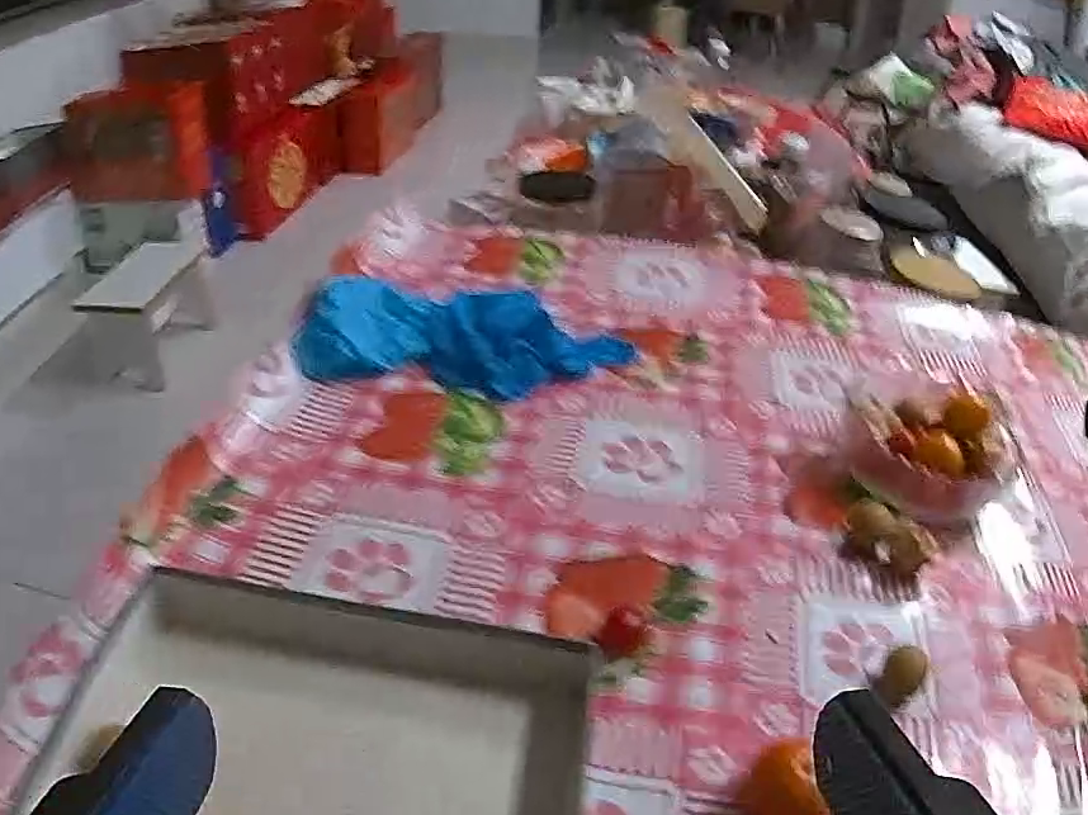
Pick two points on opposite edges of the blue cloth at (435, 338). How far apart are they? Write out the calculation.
Actual size ~ 23.6 cm
Opposite edges: (299, 328), (636, 355)
Size in the image = sqrt((636 - 299)**2 + (355 - 328)**2) = 338 px
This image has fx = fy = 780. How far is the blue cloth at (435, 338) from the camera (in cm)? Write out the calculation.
Distance = focal length * actual size / size in the image = 780 * 23.6 / 338 = 54.5 cm
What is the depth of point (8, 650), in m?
0.948
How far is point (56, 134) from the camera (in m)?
1.588
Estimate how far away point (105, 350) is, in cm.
139.2
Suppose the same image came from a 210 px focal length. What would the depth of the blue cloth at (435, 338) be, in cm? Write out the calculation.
Distance = focal length * actual size / size in the image = 210 * 23.6 / 338 = 14.7 cm
